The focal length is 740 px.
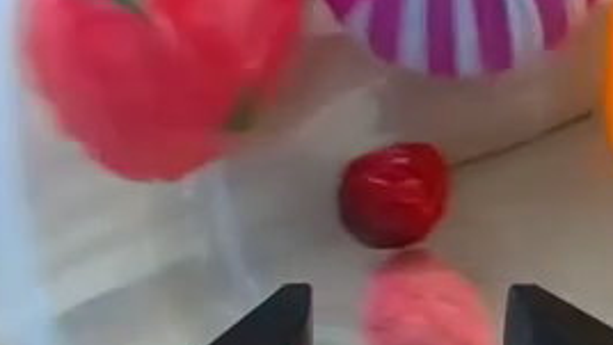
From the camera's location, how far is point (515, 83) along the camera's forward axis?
156 millimetres

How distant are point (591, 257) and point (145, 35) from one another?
0.103 metres

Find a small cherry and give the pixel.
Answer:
(396, 193)

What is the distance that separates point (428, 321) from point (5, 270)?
0.336 feet

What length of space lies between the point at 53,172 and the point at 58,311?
0.109 feet

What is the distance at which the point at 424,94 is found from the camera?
160mm

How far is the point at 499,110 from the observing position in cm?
15.7

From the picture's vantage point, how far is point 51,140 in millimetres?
177

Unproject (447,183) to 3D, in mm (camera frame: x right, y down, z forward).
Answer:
(29, 2, 152)

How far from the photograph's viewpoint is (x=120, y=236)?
0.574 ft

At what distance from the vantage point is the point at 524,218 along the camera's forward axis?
0.159 meters

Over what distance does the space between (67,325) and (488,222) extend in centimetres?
10.2

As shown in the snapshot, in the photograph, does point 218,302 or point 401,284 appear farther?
point 218,302

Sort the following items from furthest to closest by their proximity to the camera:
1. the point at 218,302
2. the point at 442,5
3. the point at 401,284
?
the point at 218,302
the point at 401,284
the point at 442,5

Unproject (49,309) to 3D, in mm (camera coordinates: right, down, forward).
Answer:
(-61, 33, 180)

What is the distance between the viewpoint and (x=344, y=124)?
16.4cm

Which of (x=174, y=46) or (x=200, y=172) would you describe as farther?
(x=200, y=172)

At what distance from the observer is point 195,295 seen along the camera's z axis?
17.3 centimetres
